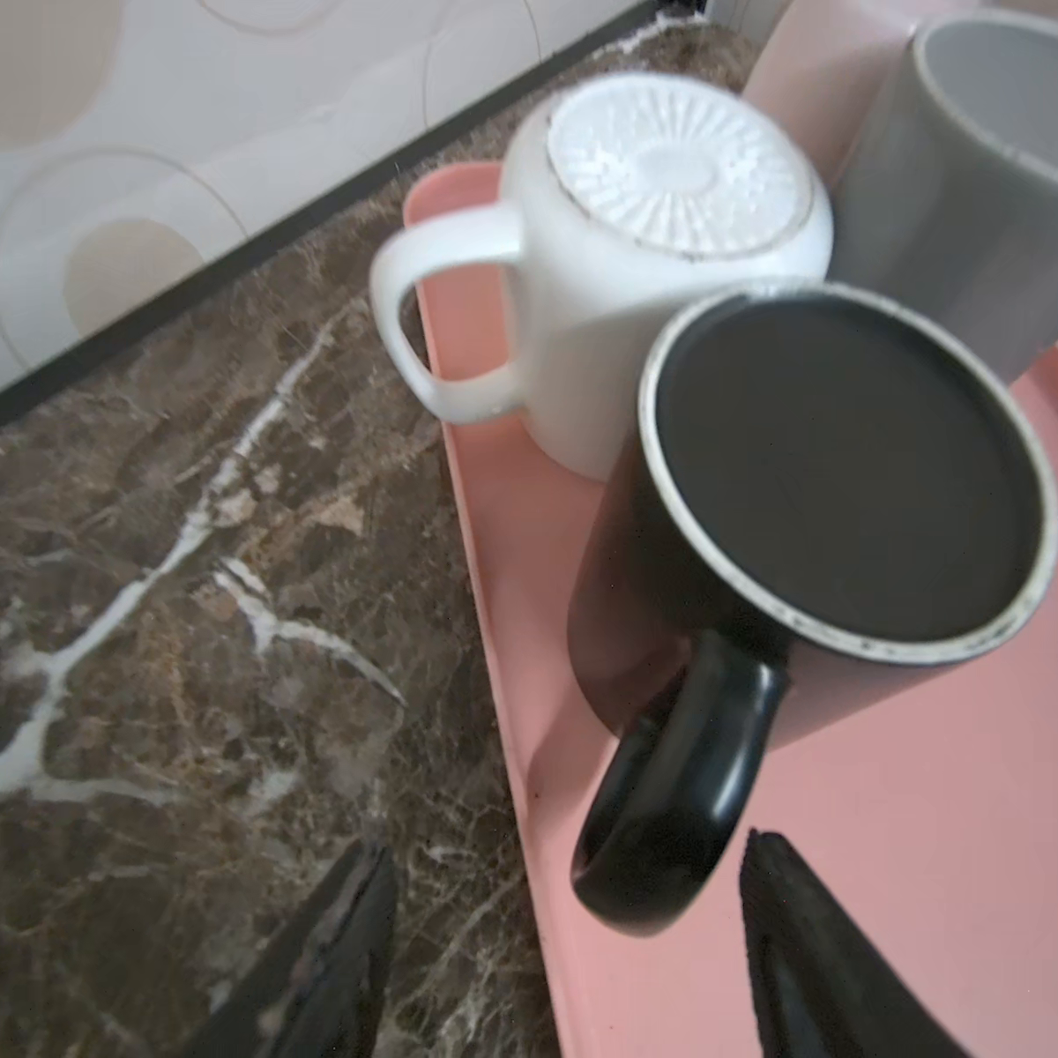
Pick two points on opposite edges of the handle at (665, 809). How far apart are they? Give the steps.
True size ≈ 4.9 cm
Edge pixels: (612, 924), (741, 647)
Size in pixels = √((741 − 612)² + (924 − 647)²) = 306 px
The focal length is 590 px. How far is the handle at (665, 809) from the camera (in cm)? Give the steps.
Distance from the camera = focal length × true size ÷ size in pixels = 590 × 4.9 ÷ 306 = 9.4 cm
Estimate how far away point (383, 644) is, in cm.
18.1
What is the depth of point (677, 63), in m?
0.36
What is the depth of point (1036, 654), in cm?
20.4
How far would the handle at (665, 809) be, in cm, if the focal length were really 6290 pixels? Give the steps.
Distance from the camera = focal length × true size ÷ size in pixels = 6290 × 4.9 ÷ 306 = 100.7 cm
